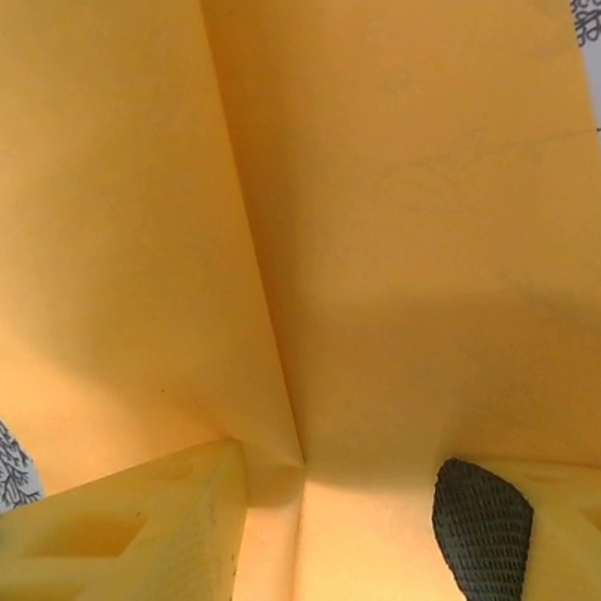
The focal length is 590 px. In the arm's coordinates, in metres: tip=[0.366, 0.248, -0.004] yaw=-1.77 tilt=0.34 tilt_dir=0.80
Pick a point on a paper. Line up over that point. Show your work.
Paper: at (387, 184)
Where the gripper would land: (369, 464)
Error right in the picture ≈ 0.004 m
Error up in the picture ≈ 0.046 m
Picture right, in the arm's axes = (cos(yaw), sin(yaw)) = (cos(-1.77), sin(-1.77)) = (-0.198, -0.980)
Picture up, in the arm's axes = (-sin(yaw), cos(yaw)) = (0.980, -0.198)
Move = error right × picture right + error up × picture up = 0.004 × (-0.198, -0.980) + 0.046 × (0.980, -0.198) = (0.044, -0.013) m
Target = tip + move = (0.366, 0.248) + (0.044, -0.013) = (0.410, 0.235) m
Length of the move = √(0.044² + (-0.013)²) = 0.046 m
Lined up before the move (within 0.02 m)? 0.046 ≥ 0.02, so no
